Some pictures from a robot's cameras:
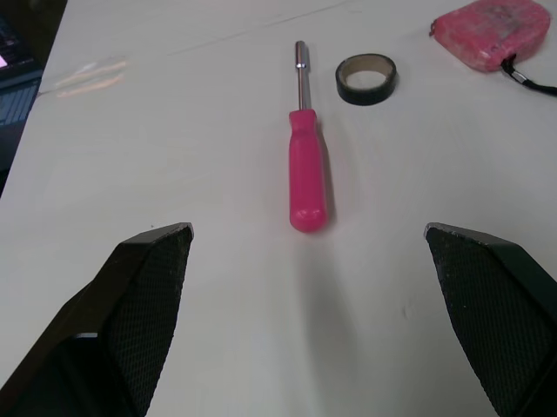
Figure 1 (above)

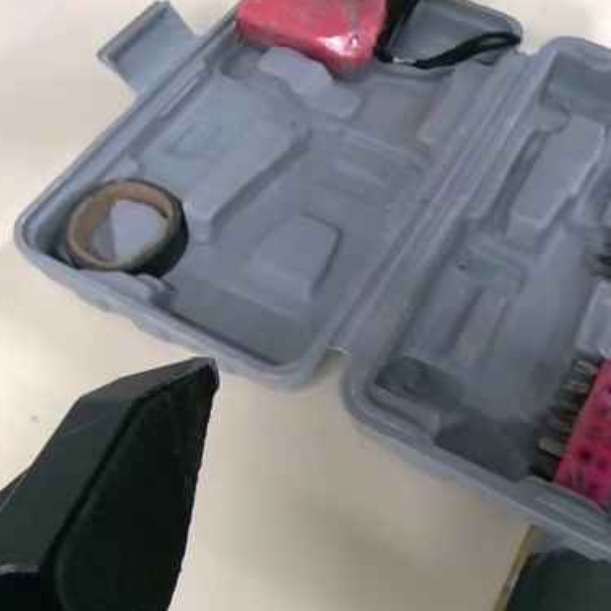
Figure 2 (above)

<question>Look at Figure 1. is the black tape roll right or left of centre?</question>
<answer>right</answer>
